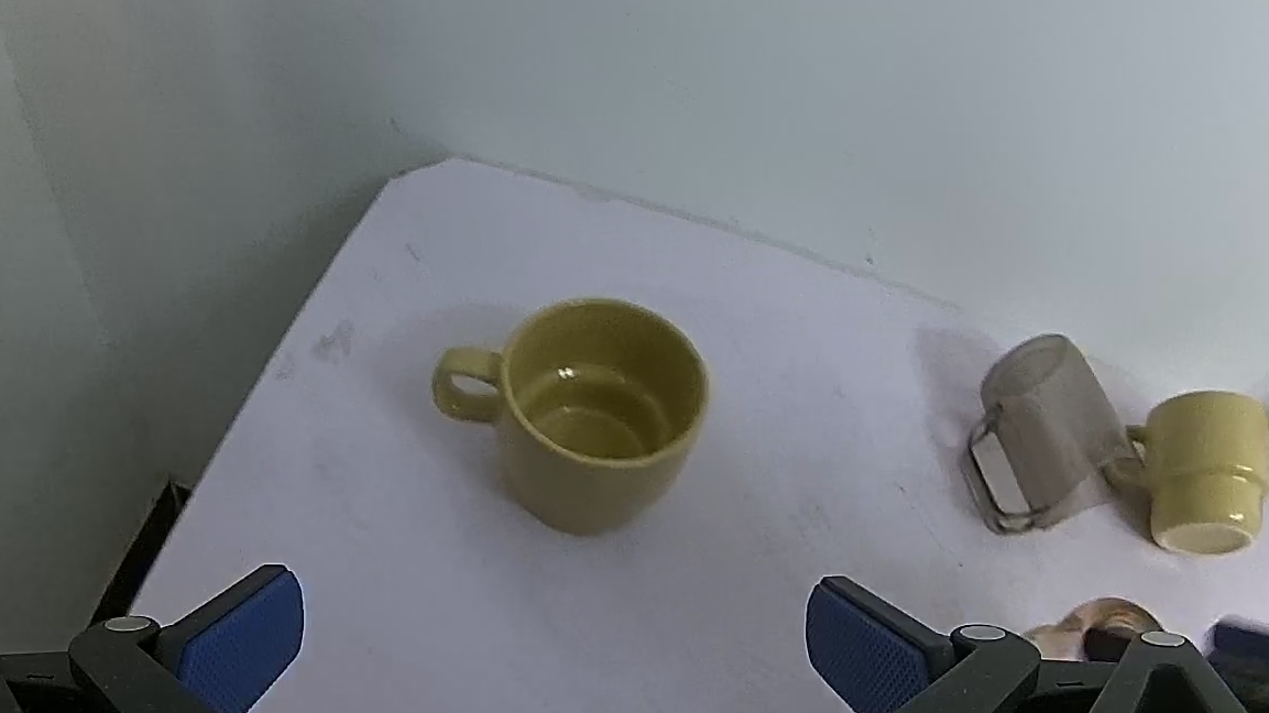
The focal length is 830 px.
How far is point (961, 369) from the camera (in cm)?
47.5
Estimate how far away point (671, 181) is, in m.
0.506
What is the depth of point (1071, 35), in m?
0.351
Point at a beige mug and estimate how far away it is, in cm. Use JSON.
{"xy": [591, 397], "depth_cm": 40.1}
